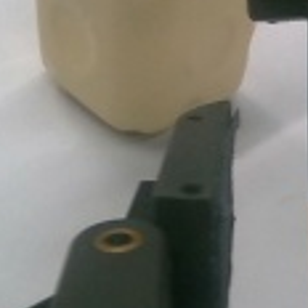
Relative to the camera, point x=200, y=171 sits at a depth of three inches.
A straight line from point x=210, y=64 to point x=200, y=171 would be seven inches long.
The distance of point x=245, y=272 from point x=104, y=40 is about four inches.
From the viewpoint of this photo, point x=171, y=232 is three inches away.
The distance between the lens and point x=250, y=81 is thirteen inches.
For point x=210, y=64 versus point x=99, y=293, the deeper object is point x=210, y=64.
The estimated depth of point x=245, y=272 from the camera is nine inches.
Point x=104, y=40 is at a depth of ten inches.
